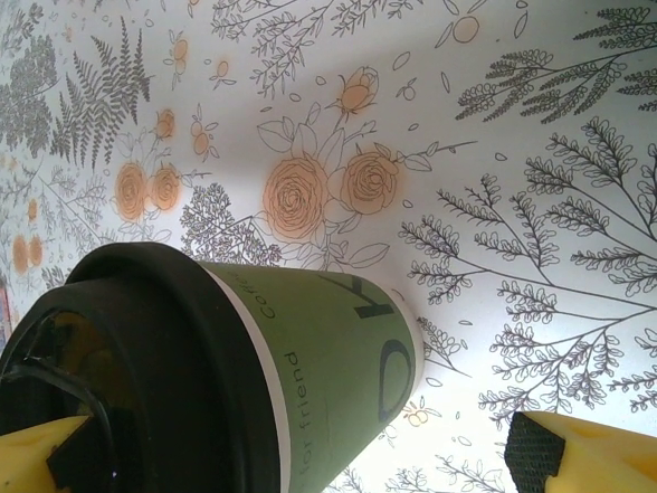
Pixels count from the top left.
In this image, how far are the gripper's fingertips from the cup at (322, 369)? 2 centimeters.
